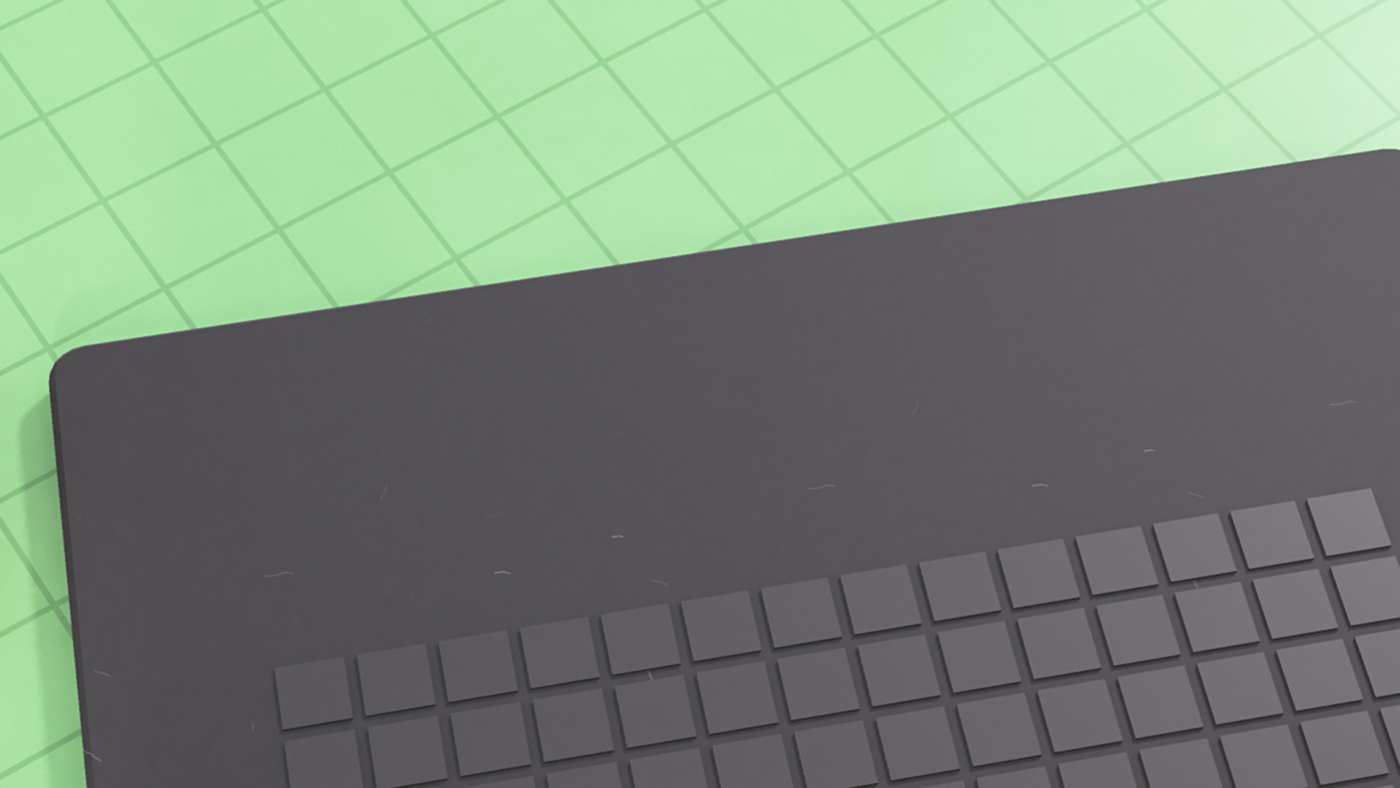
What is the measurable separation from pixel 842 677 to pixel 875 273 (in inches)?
4.53

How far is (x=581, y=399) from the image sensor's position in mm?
755

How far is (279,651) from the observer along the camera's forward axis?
28.21 inches

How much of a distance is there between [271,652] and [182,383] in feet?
0.26

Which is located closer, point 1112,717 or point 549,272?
point 1112,717

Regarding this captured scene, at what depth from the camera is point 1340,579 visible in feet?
2.39

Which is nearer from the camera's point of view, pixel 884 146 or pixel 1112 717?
pixel 1112 717

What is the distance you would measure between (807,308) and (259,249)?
142mm

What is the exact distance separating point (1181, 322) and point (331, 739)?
0.767 feet

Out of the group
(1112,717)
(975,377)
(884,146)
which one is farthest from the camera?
(884,146)

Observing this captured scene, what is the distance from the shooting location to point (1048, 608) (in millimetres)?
725

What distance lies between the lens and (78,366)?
75.9 centimetres

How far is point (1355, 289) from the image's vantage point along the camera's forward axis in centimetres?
77.5

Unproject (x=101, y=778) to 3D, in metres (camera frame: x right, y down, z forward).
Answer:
(-0.135, 0.087, 0.698)

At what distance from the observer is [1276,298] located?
2.537 feet

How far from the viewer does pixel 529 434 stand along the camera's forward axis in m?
0.75

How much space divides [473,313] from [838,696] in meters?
0.14

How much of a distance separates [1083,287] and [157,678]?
0.809 feet

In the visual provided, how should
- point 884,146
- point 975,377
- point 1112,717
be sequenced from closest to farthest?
point 1112,717 < point 975,377 < point 884,146

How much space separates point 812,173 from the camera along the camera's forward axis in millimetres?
808

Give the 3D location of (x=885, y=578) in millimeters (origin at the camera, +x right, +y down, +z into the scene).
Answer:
(43, 43, 727)

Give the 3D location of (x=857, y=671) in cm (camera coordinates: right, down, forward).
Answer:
(3.6, 6.4, 71.5)
